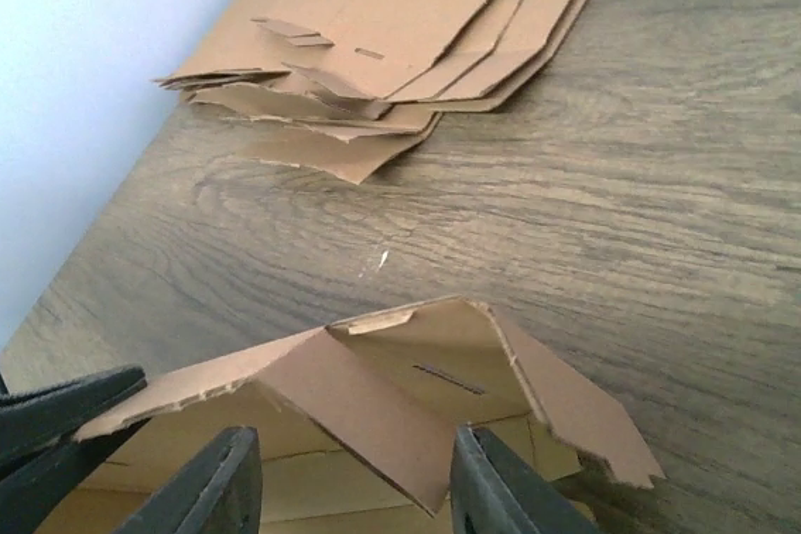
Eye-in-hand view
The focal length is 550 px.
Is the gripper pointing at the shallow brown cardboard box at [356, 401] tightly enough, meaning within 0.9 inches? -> Yep
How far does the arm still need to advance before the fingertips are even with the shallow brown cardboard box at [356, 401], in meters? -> Still 0.029 meters.
